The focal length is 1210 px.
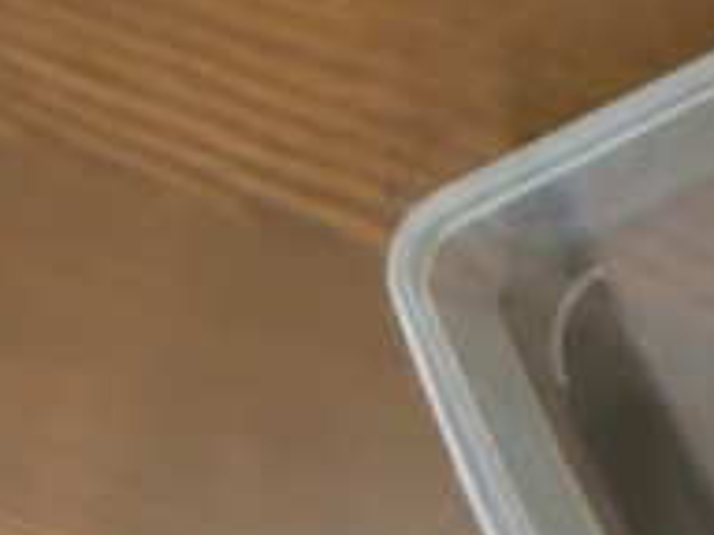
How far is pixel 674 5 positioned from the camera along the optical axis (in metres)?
0.383

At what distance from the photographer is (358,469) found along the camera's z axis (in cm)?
38.6

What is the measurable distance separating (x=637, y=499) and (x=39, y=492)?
0.182m

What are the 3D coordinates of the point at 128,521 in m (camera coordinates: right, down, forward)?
(-0.065, 0.076, 0.401)

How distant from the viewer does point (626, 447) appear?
36.7cm

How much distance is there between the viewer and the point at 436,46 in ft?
1.312

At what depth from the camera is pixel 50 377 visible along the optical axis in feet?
1.359

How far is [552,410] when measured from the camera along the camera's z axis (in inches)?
14.73

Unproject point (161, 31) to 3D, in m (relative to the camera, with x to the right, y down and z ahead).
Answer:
(-0.061, -0.078, 0.423)

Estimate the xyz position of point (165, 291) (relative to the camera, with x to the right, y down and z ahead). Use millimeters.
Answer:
(-56, 7, 410)

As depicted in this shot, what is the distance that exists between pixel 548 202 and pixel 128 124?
0.170m

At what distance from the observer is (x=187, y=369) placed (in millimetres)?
404

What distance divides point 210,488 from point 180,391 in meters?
0.031

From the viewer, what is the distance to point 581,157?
0.940 ft

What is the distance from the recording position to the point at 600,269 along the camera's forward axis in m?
0.376

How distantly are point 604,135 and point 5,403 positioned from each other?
221 millimetres

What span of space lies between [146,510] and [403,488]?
0.078m
